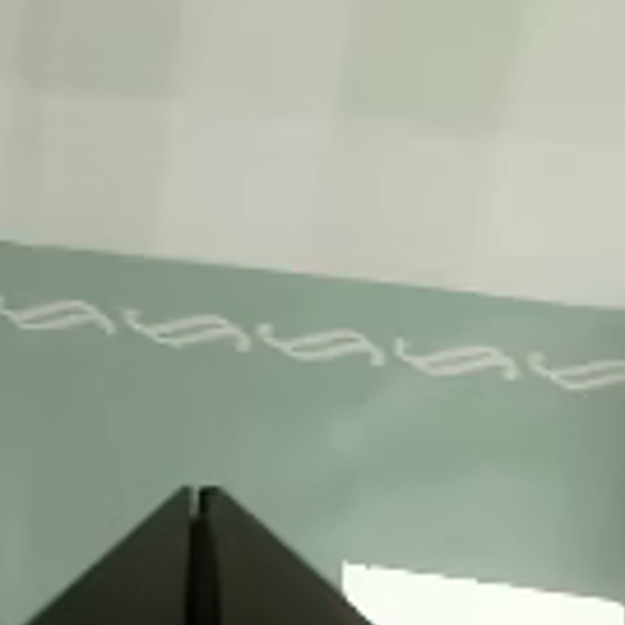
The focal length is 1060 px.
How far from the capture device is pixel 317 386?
0.297 meters

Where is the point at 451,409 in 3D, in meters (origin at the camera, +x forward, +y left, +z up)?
(0.303, -0.038, -0.027)

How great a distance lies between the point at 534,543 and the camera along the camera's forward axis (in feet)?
1.058

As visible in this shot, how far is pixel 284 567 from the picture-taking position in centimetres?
15.6

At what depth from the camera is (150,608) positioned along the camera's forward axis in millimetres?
139

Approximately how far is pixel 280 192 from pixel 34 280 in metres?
0.070

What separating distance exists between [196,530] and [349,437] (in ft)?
0.443

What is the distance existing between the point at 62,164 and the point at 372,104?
0.264ft

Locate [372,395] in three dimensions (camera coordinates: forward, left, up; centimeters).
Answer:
(29.9, -1.6, -2.3)

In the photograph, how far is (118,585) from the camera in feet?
0.476

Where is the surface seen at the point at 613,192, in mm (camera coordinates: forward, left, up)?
(283, -76, 31)

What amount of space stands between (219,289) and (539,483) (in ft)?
0.358

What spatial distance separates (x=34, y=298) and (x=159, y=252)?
0.037m

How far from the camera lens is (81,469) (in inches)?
11.82

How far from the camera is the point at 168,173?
272 millimetres

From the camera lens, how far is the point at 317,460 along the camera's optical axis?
306 mm

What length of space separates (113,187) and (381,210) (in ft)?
0.231

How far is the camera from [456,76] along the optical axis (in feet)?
0.885
